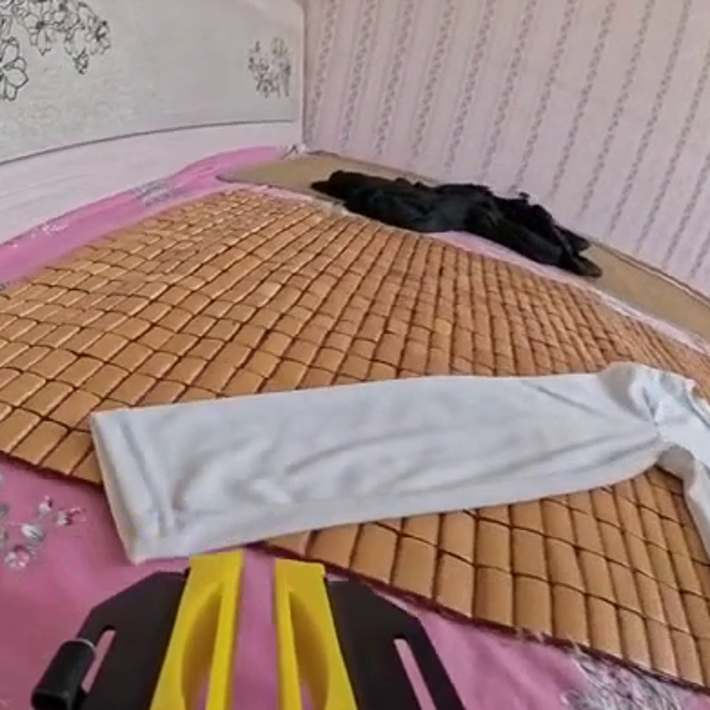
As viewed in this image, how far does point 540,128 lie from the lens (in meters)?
1.880

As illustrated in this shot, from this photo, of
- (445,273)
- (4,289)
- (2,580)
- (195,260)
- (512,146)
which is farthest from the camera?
(512,146)

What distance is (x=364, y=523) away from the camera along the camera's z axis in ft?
0.949

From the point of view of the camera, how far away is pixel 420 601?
254mm

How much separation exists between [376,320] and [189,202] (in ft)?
1.653

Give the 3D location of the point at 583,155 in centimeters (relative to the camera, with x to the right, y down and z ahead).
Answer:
(86.1, -81.0, 189.0)

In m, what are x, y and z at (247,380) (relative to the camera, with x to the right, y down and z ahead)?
(-0.082, 0.018, 0.397)

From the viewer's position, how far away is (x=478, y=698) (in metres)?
0.209

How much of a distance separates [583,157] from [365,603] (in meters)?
2.167

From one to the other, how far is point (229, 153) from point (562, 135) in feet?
4.158

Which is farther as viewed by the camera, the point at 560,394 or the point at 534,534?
the point at 560,394

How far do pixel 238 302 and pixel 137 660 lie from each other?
480mm

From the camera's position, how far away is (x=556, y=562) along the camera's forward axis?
0.982 ft

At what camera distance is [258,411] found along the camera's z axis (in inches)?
14.02

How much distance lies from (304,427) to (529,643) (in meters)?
0.202

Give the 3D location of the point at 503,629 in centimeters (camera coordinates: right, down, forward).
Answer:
(8.7, 14.2, 24.8)

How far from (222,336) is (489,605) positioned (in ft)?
1.033

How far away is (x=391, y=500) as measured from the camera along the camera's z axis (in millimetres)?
310

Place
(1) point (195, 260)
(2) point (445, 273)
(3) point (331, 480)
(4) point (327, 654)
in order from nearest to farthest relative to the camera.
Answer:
(4) point (327, 654), (3) point (331, 480), (1) point (195, 260), (2) point (445, 273)

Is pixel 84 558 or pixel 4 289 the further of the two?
pixel 4 289

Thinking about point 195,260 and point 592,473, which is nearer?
point 592,473

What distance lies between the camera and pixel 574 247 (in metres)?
1.201

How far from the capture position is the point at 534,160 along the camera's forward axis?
1935 millimetres
